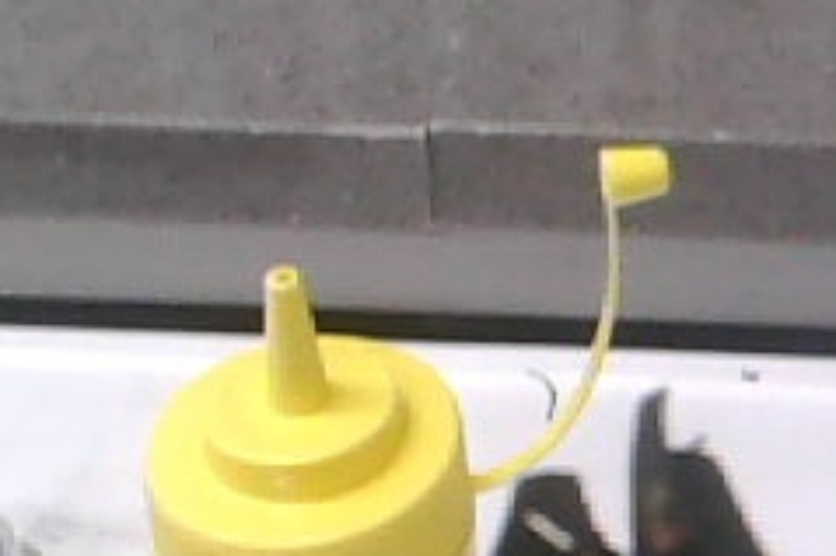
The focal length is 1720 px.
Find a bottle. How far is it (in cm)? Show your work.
Pixel: (316, 491)
Edges: (200, 374), (473, 537)
Span in pixels = √((473 - 200)² + (537 - 374)²) = 318 px
Physical span ≈ 6.1 cm
Distance from the camera = focal length × physical span / span in pixels = 1720 × 6.1 / 318 = 33.0 cm
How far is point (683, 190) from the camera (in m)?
0.561
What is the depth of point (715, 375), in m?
0.594
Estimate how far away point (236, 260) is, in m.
0.604
